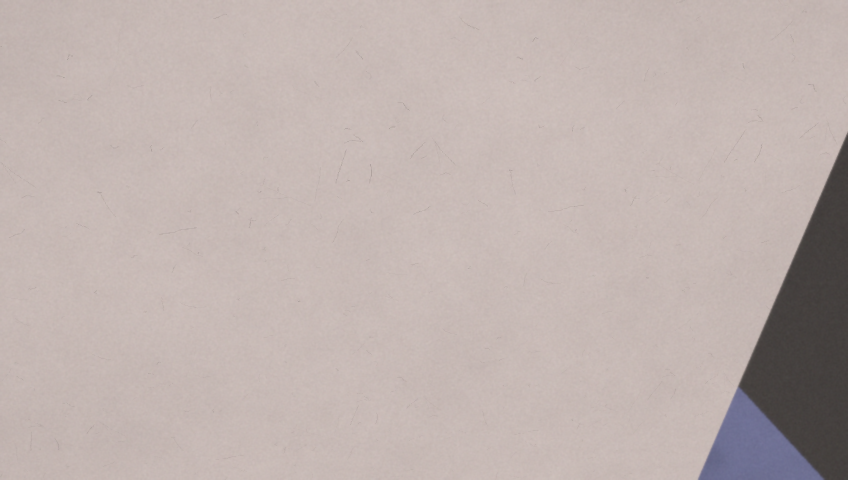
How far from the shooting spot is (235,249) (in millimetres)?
175

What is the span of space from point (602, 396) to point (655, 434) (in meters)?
0.027

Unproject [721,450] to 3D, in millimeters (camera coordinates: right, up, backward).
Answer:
(247, -175, -704)

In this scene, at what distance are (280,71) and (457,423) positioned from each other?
114 mm

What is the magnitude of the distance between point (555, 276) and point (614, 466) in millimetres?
85

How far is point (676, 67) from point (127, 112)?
3.95 inches

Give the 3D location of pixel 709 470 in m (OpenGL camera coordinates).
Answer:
(0.232, -0.187, -0.689)

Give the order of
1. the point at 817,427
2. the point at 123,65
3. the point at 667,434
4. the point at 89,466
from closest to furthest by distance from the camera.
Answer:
the point at 123,65, the point at 89,466, the point at 667,434, the point at 817,427

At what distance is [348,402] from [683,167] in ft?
0.326

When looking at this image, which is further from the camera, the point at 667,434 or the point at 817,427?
the point at 817,427

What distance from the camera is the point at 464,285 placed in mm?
190

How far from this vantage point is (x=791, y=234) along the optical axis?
0.628ft

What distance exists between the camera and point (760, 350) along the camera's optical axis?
4.000 feet

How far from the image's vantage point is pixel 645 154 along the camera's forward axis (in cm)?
17.1

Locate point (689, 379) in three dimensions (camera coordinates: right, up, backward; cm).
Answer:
(7.0, -3.7, -22.4)

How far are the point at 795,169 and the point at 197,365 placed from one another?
139mm

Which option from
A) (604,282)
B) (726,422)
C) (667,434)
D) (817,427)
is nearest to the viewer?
(604,282)

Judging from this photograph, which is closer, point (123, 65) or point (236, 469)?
point (123, 65)

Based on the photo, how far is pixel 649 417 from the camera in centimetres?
23.4

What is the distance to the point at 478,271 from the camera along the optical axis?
188mm

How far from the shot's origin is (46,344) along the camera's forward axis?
18.7 centimetres

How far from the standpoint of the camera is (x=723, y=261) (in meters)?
0.195
